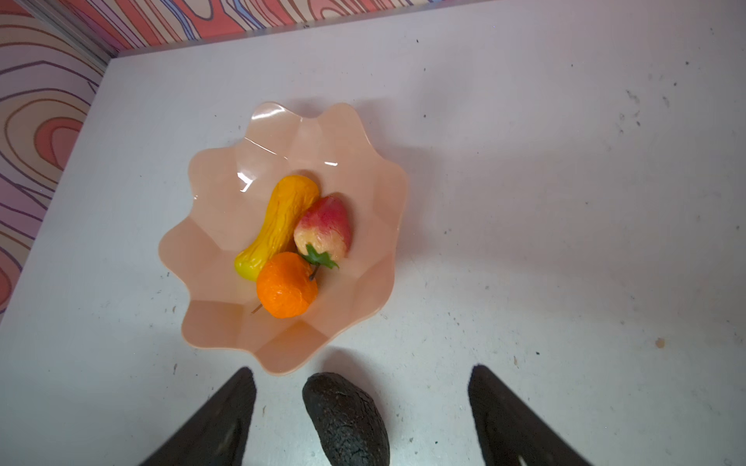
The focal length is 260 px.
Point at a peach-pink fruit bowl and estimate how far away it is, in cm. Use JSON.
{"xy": [202, 169], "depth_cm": 29.9}
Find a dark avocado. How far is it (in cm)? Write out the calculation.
Location: (347, 419)
Edge pixels: (318, 434), (377, 409)
Span in the image = √((377 - 318)² + (434 - 409)²) = 64 px
Physical span ≈ 5.1 cm
Depth = focal length × physical span / span in the image = 260 × 5.1 / 64 = 20.7 cm
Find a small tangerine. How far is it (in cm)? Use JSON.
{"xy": [286, 284], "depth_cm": 23.1}
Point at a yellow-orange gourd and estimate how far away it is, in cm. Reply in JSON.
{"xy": [283, 225], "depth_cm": 26.8}
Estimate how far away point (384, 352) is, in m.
0.258
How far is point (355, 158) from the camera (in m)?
0.280
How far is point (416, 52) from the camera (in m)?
0.347
